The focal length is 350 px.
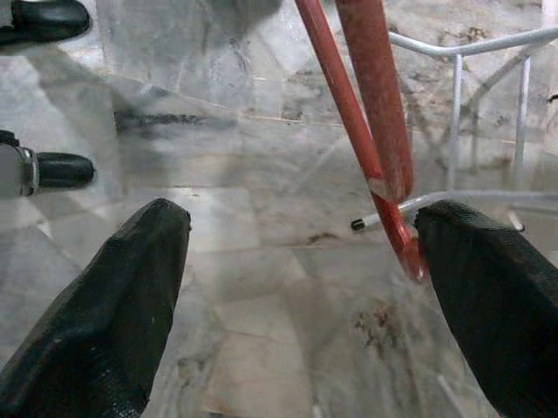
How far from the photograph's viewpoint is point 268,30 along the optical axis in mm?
827

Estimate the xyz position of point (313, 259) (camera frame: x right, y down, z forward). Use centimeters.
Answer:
(9.0, 13.8, 91.5)

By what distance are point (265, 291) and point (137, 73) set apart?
0.574 m

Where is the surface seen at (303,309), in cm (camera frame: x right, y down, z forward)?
(6.6, 27.0, 92.1)

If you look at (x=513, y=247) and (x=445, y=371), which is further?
(x=445, y=371)

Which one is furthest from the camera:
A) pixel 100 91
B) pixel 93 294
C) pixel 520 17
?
pixel 520 17

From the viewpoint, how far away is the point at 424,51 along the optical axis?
858 millimetres

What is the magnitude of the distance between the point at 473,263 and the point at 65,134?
2.654 ft

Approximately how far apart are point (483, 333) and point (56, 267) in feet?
2.757

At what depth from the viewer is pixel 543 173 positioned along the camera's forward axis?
1127mm

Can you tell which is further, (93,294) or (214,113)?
(214,113)

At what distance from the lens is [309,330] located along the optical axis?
3.057 feet

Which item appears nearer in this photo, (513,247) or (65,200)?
(513,247)

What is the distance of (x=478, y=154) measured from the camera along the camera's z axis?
1039 millimetres

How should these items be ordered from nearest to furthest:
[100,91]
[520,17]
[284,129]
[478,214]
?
[478,214] < [100,91] < [284,129] < [520,17]

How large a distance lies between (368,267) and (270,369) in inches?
14.47

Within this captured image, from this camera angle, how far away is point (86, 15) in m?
0.697

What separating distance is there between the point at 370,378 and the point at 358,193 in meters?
0.522

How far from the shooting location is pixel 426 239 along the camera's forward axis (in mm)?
93

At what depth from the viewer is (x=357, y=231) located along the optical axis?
94.2 cm

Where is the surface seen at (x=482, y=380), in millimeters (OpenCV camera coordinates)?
(44, 38, 76)

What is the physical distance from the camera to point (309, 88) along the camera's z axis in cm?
87.0

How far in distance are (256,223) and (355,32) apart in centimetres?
76.9
